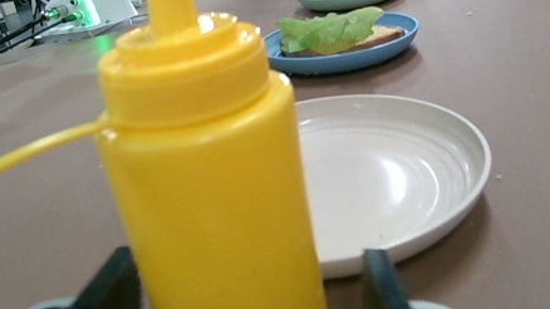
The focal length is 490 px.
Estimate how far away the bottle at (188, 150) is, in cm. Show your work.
True size ≈ 4.3 cm
Endpoints: (103, 164), (297, 134)
Size in the image = √((297 - 103)² + (164 - 134)²) = 196 px
Distance from the camera = focal length · true size / size in the image = 490 · 4.3 / 196 = 10.8 cm
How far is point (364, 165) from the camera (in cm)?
32.8
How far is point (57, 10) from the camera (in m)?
1.08
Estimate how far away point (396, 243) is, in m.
0.21
